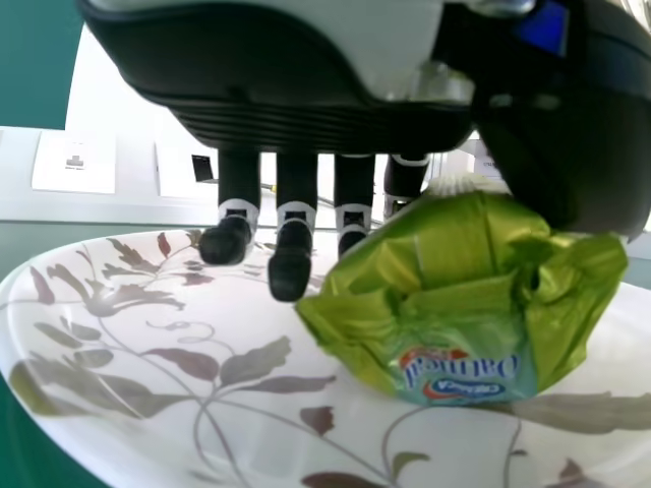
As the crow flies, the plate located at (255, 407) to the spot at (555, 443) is 6.3 cm.
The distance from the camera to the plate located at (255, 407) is 7.5 cm.
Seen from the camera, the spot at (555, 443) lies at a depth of 6.8 cm.
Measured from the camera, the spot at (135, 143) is 37.3 cm away.
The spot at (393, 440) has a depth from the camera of 6.9 cm.
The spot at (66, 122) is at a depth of 34.8 cm.
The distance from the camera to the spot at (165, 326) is 11.0 cm.
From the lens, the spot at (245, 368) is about 9.1 cm away.
